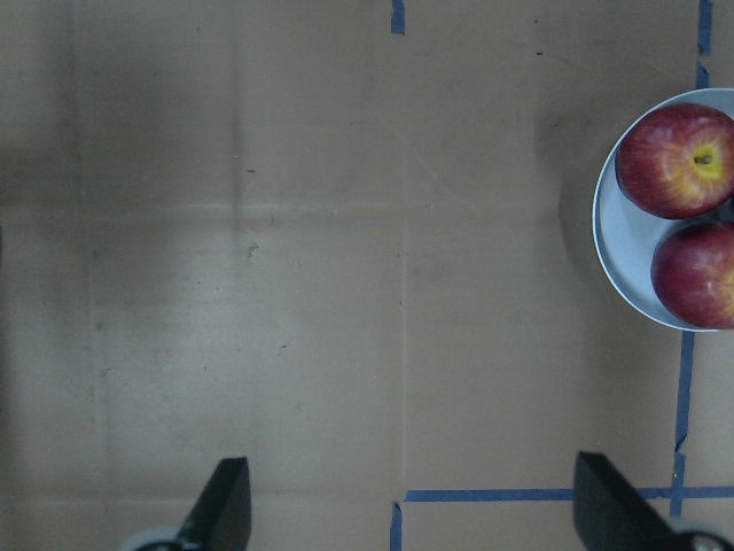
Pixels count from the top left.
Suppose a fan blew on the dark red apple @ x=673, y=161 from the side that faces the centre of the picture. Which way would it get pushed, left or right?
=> right
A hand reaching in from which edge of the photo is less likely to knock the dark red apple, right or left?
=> left
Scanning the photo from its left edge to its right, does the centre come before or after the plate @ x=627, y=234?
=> before
